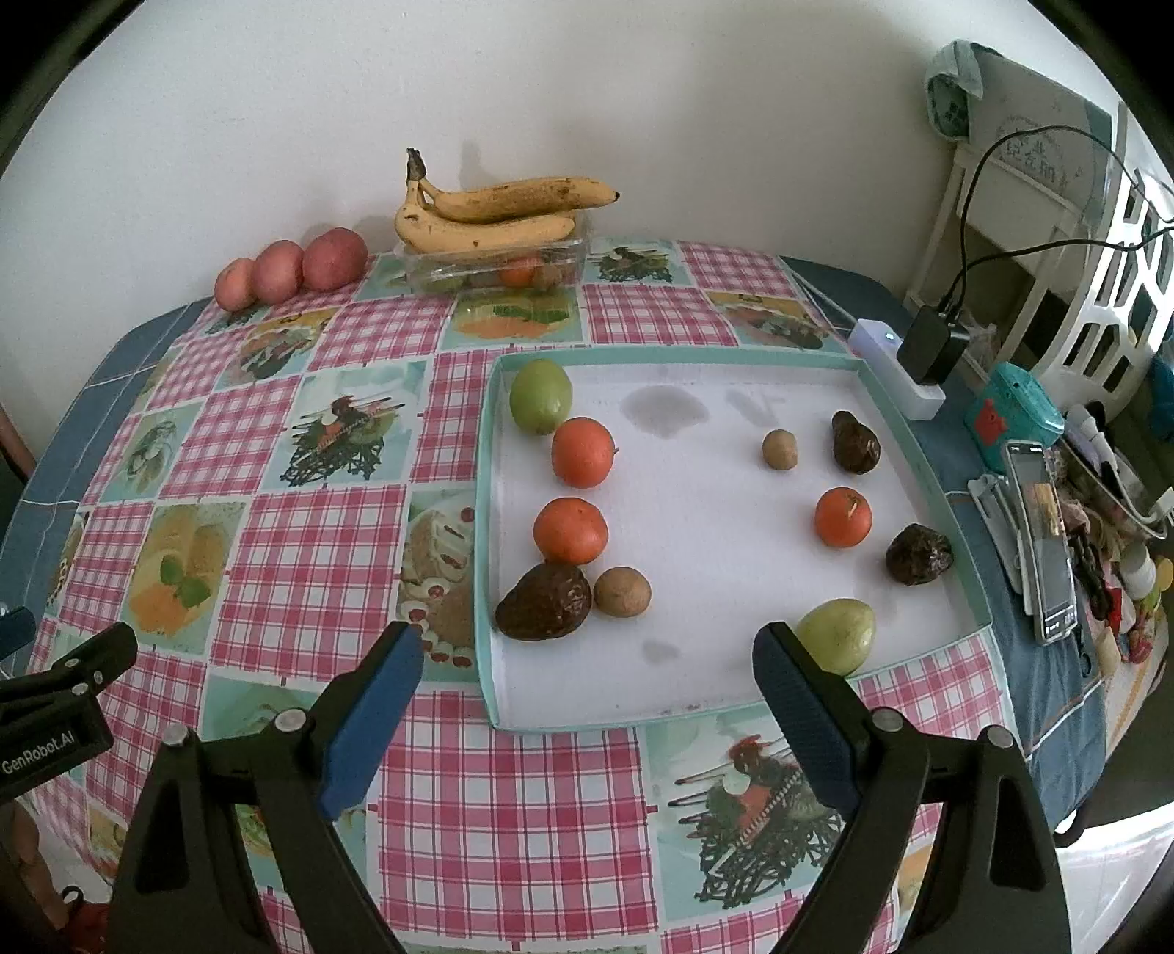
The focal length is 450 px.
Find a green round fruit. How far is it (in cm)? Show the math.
Pixel: (540, 395)
Endpoints: (509, 393), (572, 399)
Span in pixels = √((572 - 509)² + (399 - 393)²) = 63 px
True span ≈ 3.9 cm
Distance from the camera = focal length × true span / span in pixels = 450 × 3.9 / 63 = 27.9 cm
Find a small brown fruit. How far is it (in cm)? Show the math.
Pixel: (622, 591)
Endpoints: (593, 592), (651, 592)
Span in pixels = 651 - 593 = 58 px
True span ≈ 2.8 cm
Distance from the camera = focal length × true span / span in pixels = 450 × 2.8 / 58 = 21.7 cm
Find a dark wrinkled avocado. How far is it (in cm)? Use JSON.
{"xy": [544, 602], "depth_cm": 19.6}
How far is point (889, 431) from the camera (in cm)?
28.5
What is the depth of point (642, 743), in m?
0.185
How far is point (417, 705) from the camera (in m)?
0.191
